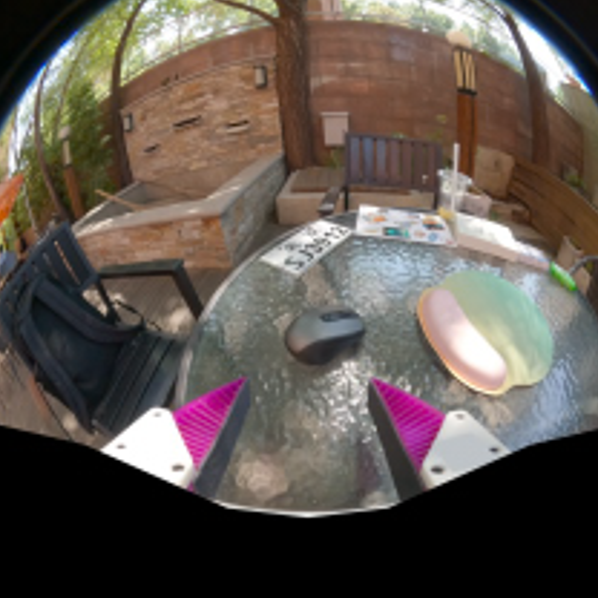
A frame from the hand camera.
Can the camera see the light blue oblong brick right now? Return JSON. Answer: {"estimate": false}
Give the pixel coordinates of a license plate. Return JSON. Answer: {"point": [303, 245]}
Where in the image can you see a dark grey computer mouse? Return JSON. Answer: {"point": [326, 334]}
From the camera, how far is the brick wall seen at (202, 99)? Measure in meters. Return JSON. Answer: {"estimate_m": 2.27}
What distance is there between the point at (507, 214) and the point at (219, 176)? Measure in meters. Return JSON. Answer: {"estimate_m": 3.82}
